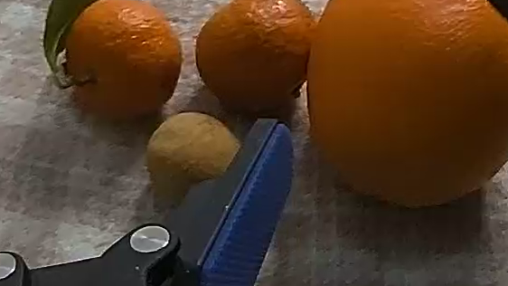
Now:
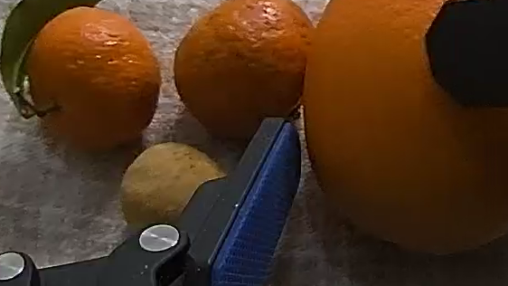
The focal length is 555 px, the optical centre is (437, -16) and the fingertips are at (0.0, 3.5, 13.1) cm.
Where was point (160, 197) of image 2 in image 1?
[183, 153]
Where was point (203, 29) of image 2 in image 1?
[224, 15]
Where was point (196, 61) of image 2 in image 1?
[218, 41]
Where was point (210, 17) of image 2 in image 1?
[230, 6]
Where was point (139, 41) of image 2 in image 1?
[165, 27]
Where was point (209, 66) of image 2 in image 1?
[230, 45]
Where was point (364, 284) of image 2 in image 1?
[349, 238]
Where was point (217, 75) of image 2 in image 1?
[237, 52]
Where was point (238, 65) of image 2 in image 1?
[254, 45]
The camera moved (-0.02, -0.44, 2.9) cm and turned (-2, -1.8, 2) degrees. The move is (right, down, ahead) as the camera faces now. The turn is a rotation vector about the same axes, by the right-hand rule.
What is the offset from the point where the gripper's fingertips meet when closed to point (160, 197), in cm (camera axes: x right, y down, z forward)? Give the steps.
Same point in image 1: (183, 153)
Lens distortion: too large to triangulate
Estimated depth ~ 10.2 cm
Right of the camera ~ -5.9 cm
Down from the camera ~ 4.6 cm
From the fingertips = (right, down, depth) - fingertips = (-5.9, 4.6, 10.2) - (0.0, 3.5, 13.1) = (-5.9, 1.1, -2.9) cm
If I closed now, would that point be between the fingertips? no
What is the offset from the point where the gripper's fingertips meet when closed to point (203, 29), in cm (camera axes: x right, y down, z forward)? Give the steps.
Same point in image 1: (224, 15)
Lens distortion: large, but it mostly cancels out here
Corrected for the turn = (224, 15) rotated by (2, 1.8, -2) degrees = (245, 2)
Parallax in x = 245 - 203 = 42 px
Pixels from centre = 245 - 437 = -192 px
Depth = (focal length * move right - pixels from centre * move ahead) / parallax = (555 * (-0.02) - (-192) * 2.9) / 42 = (-11.1 - (-556.8)) / 42 = 545.7 / 42 = 13.0 cm
Right of the camera ~ -5.9 cm
Down from the camera ~ 1.1 cm
From the fingertips = (right, down, depth) - fingertips = (-5.9, 1.1, 13.0) - (0.0, 3.5, 13.1) = (-5.9, -2.4, -0.1) cm
If I closed now, would that point be between the fingertips? no
